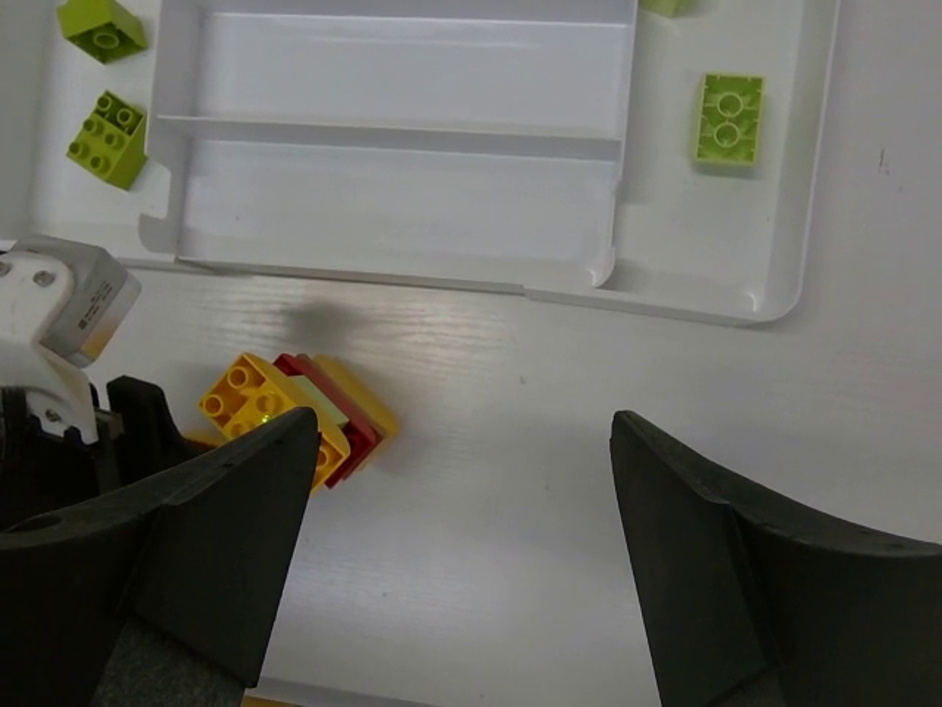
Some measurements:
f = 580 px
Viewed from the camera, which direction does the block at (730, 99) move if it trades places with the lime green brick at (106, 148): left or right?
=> left
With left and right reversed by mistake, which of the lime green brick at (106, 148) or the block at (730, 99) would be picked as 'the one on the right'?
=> the lime green brick
